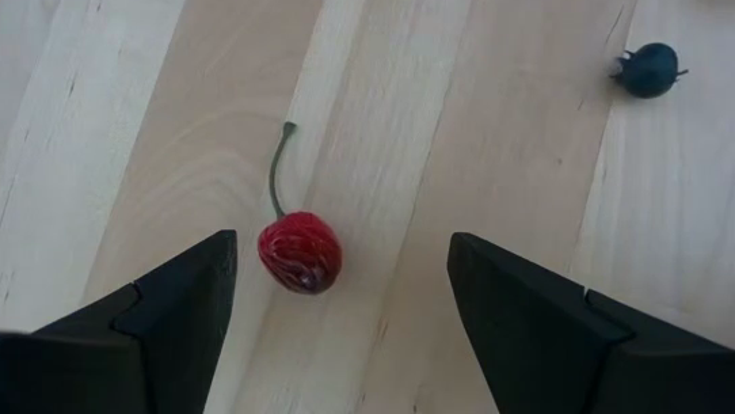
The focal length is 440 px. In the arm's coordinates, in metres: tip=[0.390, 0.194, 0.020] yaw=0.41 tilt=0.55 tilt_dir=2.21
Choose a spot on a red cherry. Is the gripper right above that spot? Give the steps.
Red cherry: at (301, 253)
Going straight down, the gripper lands at: (351, 251)
Error right in the image ≈ -0.012 m
Error up in the image ≈ -0.001 m
Image right, in the arm's axes = (cos(yaw), sin(yaw)) = (cos(0.41), sin(0.41)) = (0.917, 0.399)
Image up, in the arm's axes = (-sin(yaw), cos(yaw)) = (-0.399, 0.917)
Move = error right × image right + error up × image up = -0.012 × (0.917, 0.399) + (-0.001) × (-0.399, 0.917) = (-0.011, -0.006) m
Goal = tip + move = (0.390, 0.194) + (-0.011, -0.006) = (0.379, 0.188) m
Length of the move = √((-0.011)² + (-0.006)²) = 0.013 m
Lined up (within 0.02 m)? 0.013 < 0.02, so yes
